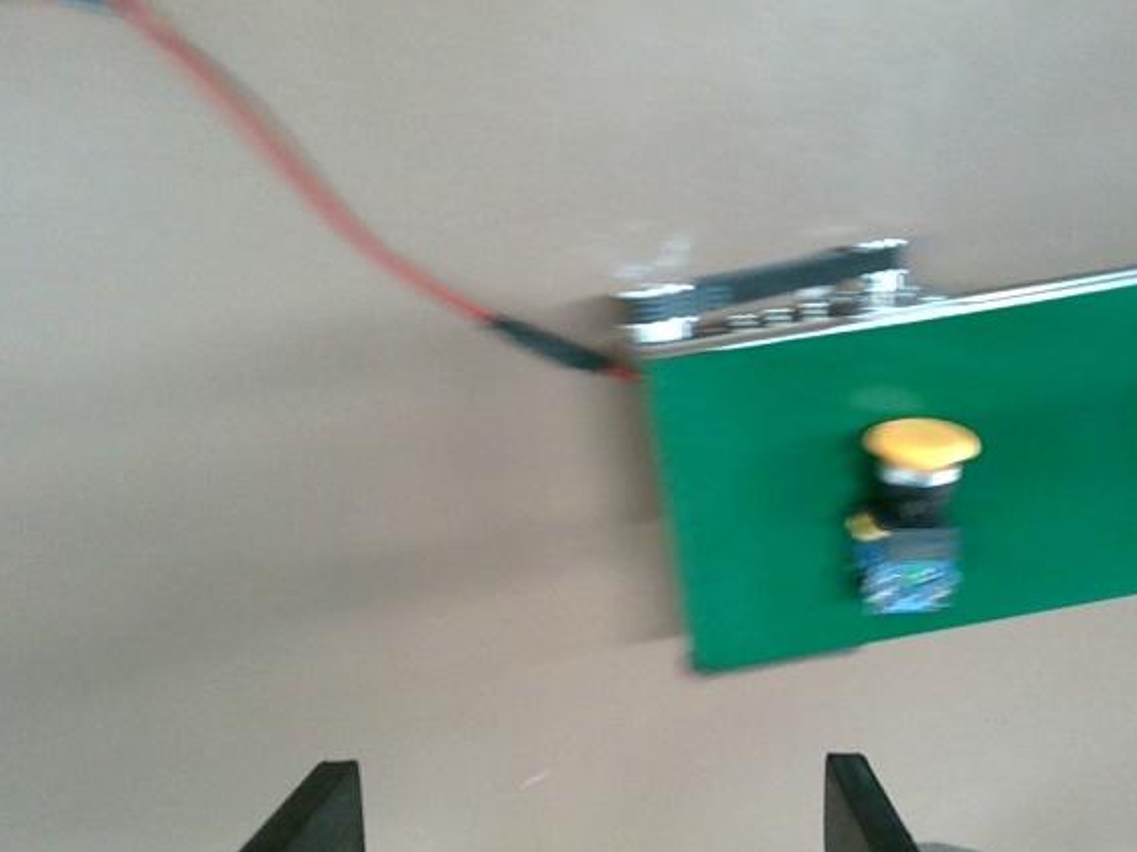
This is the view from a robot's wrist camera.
How far is the yellow button seen at (905,444) from where the picture was taken in cm?
Answer: I'd say 32.1 centimeters.
Estimate the actual length of the yellow button seen at (905,444). [cm]
Answer: It's about 4.8 centimeters long.
